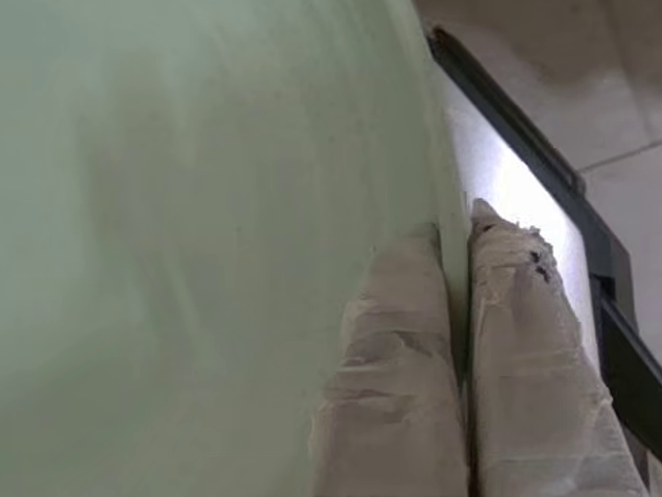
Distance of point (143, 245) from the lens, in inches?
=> 7.3 inches.
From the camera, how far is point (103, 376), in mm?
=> 195 millimeters.
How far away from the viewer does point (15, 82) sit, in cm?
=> 18.7 centimeters.
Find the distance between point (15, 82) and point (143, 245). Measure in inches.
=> 1.7 inches.
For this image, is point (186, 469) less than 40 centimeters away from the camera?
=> Yes.
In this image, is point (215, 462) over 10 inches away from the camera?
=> No.
